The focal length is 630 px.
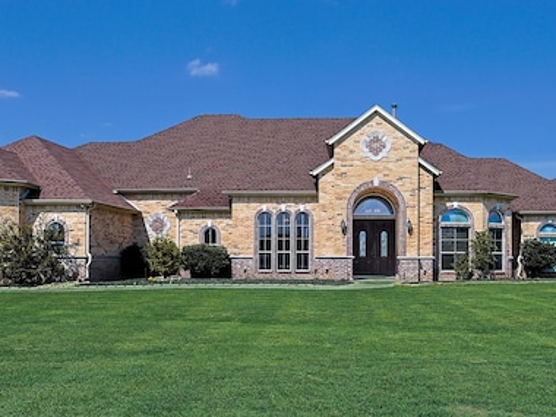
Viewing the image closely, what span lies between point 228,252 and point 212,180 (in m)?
4.84

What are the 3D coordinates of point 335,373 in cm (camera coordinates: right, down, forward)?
(70, 200, 757)

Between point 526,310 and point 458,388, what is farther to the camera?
point 526,310

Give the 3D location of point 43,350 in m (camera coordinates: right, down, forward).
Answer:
(-3.45, 2.08, 9.10)

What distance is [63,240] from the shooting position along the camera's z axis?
27.5m

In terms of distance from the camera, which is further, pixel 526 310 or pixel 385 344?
pixel 526 310

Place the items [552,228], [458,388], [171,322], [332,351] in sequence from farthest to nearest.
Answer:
1. [552,228]
2. [171,322]
3. [332,351]
4. [458,388]

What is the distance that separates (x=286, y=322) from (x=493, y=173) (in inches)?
882

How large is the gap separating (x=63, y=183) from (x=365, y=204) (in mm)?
13812

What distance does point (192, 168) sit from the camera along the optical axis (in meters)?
33.5

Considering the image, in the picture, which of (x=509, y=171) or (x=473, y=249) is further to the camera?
(x=509, y=171)

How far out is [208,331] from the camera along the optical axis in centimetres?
1107

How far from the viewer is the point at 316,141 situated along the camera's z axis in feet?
111

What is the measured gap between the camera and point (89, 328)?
37.3 ft

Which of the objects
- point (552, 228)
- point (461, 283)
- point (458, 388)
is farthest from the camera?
point (552, 228)

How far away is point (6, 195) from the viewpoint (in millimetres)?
27052

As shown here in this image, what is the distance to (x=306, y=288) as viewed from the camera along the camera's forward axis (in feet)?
72.2

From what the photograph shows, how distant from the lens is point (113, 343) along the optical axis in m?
9.79

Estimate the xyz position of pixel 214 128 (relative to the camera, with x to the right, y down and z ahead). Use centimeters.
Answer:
(-368, -463, 3646)

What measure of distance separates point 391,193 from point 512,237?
7610mm

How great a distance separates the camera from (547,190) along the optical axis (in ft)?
108

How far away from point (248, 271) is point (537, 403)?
23.2 m

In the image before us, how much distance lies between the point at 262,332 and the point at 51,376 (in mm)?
4334
